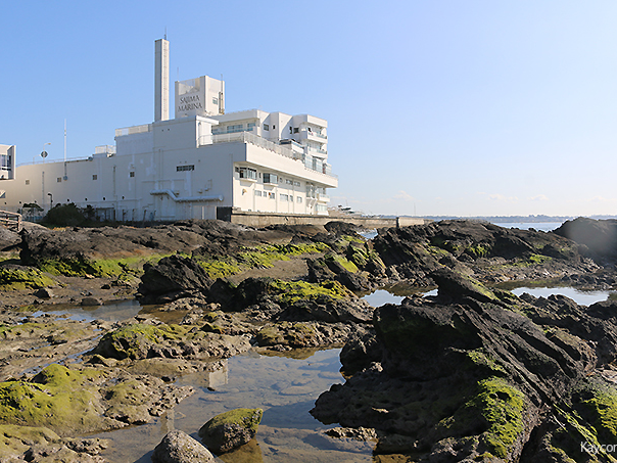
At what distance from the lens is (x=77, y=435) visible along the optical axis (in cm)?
581

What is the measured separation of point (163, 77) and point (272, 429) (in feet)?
211

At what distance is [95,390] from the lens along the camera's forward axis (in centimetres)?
694

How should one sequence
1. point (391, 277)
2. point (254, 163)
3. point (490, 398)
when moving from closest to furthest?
1. point (490, 398)
2. point (391, 277)
3. point (254, 163)

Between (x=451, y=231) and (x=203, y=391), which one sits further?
(x=451, y=231)

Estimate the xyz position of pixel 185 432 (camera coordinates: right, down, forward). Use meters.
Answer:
(-1.67, 2.73, 5.95)

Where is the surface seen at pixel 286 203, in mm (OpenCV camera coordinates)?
(-3146, -3935, 62965)

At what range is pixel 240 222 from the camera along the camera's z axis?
46.7 metres

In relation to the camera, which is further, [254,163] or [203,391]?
[254,163]

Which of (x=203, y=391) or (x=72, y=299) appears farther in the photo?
(x=72, y=299)

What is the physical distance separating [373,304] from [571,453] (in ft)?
38.5

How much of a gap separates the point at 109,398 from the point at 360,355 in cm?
467

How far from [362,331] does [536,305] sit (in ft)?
17.3

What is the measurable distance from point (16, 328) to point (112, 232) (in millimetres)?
16101

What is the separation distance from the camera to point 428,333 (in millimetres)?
7238

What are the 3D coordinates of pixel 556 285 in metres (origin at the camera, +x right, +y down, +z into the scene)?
(13.26, 2.90, 24.10)

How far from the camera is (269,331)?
11.1 metres

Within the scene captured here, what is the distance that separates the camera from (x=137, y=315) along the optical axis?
13.5 meters

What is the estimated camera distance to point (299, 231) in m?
43.4

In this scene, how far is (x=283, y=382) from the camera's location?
8.33 meters

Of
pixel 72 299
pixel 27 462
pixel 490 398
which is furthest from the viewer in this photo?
pixel 72 299

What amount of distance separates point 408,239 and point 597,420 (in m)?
27.5

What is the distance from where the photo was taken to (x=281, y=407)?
7205 millimetres
